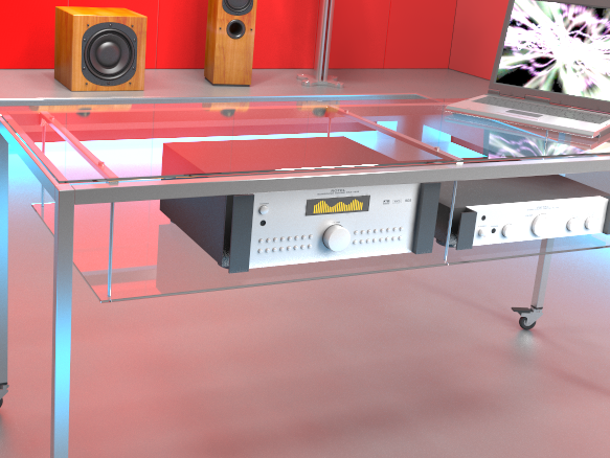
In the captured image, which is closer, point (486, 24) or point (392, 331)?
point (392, 331)

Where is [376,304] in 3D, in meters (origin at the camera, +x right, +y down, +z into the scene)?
(0.21, 0.23, 2.84)

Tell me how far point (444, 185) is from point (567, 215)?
261 millimetres

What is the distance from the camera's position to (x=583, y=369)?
2.56 metres

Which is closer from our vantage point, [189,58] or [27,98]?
[27,98]

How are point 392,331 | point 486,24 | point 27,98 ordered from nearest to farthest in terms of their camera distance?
point 392,331 < point 27,98 < point 486,24

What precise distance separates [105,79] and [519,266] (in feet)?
7.84

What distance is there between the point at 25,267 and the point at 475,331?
137 cm

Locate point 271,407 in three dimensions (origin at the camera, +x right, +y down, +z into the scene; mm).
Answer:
(-80, 416, 2198)

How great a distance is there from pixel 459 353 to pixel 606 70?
84 centimetres

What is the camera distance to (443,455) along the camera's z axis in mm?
2078

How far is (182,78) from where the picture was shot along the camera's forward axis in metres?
4.86

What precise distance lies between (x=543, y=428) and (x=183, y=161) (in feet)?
3.83

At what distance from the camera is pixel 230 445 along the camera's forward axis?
202 cm

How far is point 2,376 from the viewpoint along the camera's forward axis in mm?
2020

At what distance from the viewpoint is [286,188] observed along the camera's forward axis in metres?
1.59

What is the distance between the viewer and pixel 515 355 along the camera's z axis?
2.60 m

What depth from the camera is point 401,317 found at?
2.77 metres

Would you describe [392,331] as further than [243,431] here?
Yes

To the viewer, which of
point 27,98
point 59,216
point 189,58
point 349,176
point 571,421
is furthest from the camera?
point 189,58

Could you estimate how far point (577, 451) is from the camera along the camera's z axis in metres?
2.16

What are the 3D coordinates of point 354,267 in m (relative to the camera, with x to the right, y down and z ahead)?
(0.09, 0.07, 1.76)

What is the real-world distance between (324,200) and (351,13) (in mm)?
4077
